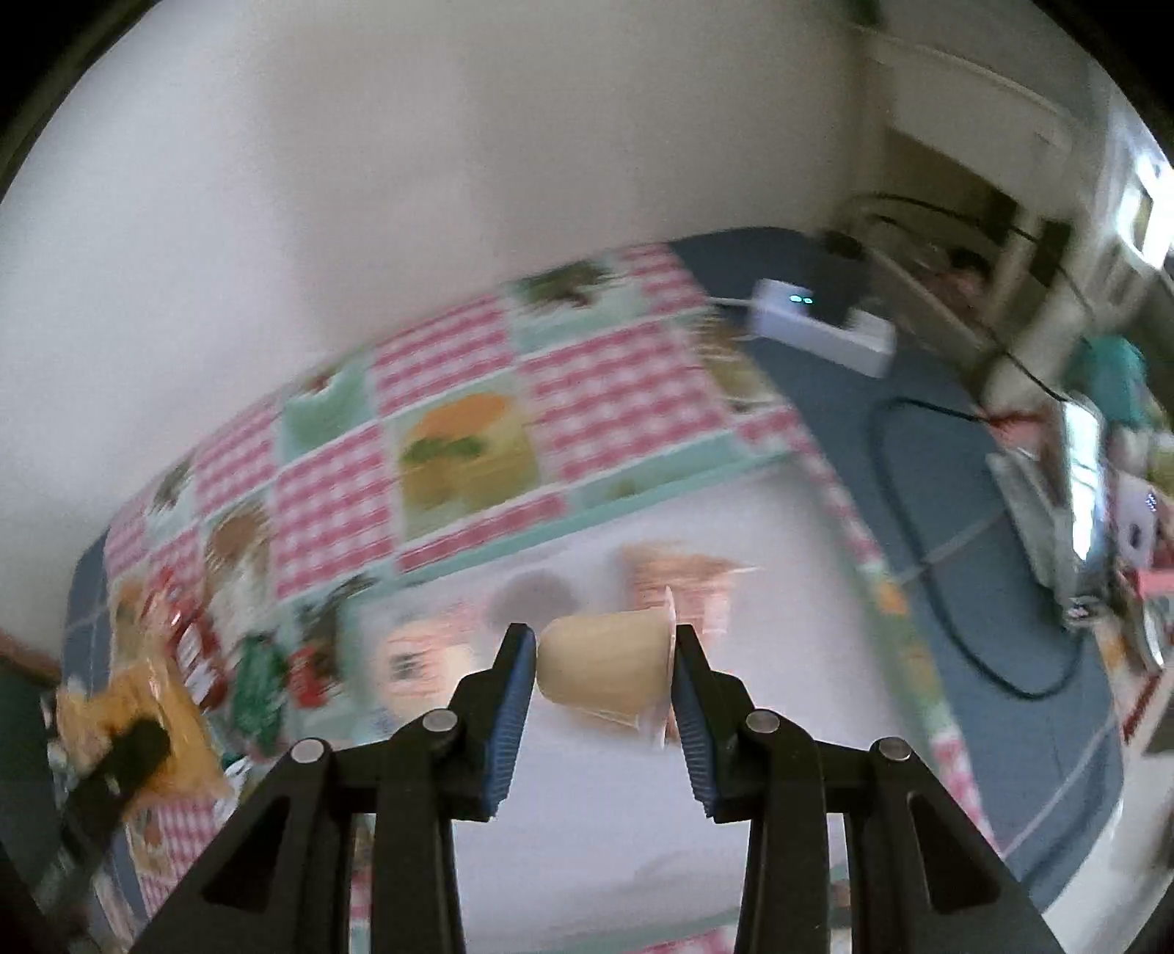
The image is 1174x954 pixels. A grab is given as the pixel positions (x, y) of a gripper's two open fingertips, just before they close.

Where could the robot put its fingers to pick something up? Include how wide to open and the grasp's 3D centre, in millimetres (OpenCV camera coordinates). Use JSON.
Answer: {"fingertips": [[796, 258], [883, 302]], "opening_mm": 76, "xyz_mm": [182, -176, 265]}

